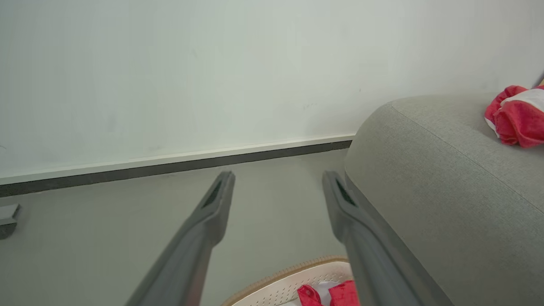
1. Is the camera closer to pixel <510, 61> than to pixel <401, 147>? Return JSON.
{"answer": false}
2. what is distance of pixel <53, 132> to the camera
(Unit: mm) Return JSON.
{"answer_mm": 514}
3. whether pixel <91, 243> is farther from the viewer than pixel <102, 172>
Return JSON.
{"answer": false}
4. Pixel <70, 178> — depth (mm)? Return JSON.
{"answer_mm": 585}
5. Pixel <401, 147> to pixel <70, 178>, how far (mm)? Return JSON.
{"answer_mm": 847}
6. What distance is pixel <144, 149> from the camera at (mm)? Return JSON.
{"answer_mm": 626}
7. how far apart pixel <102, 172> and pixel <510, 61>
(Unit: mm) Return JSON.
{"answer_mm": 1668}
